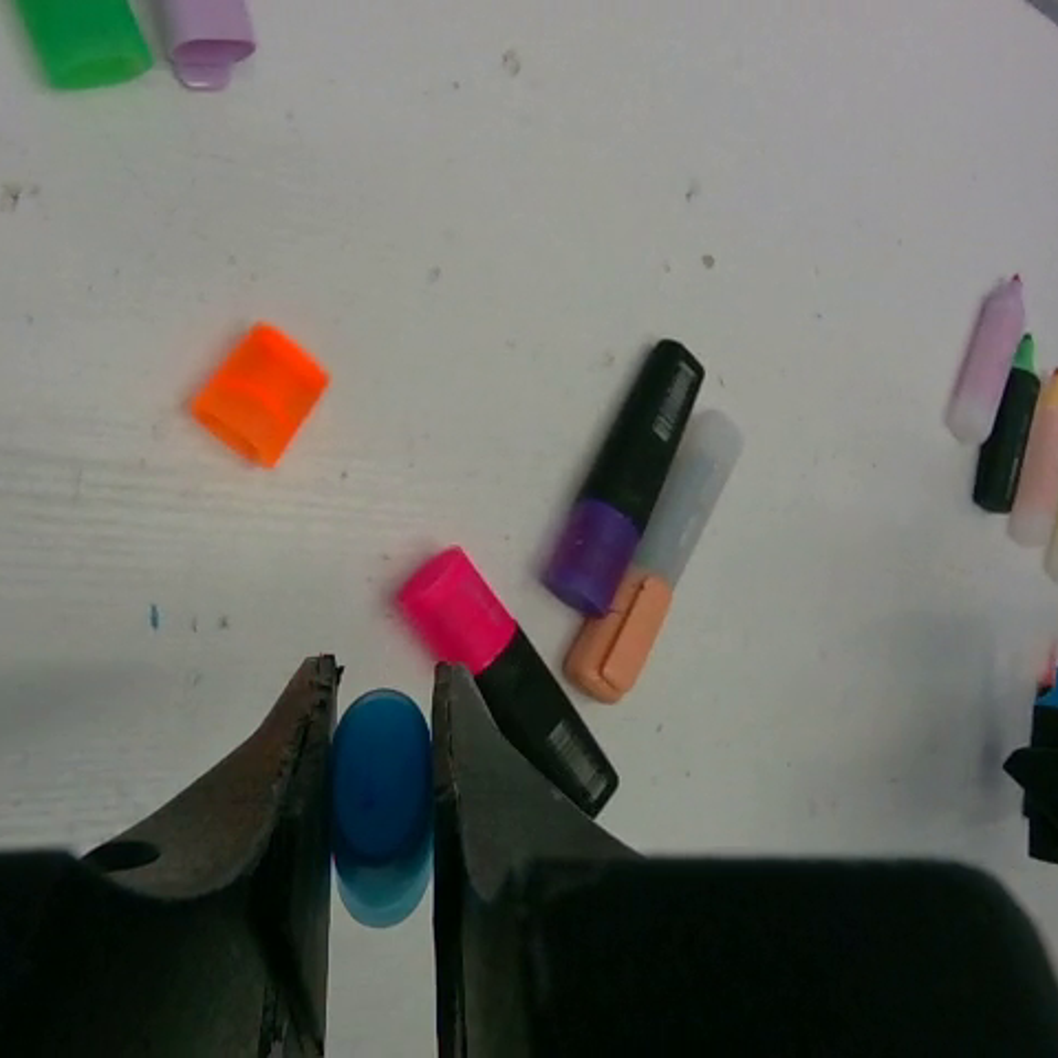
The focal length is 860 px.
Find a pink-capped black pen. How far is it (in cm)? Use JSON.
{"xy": [503, 684], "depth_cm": 26.2}
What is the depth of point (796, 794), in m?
0.360
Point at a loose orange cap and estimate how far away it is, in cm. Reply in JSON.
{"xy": [261, 393], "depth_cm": 22.6}
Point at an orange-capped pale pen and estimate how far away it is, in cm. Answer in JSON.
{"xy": [660, 560], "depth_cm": 30.1}
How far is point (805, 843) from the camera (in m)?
0.362
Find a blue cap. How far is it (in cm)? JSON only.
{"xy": [382, 799], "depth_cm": 12.0}
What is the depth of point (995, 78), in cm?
46.2
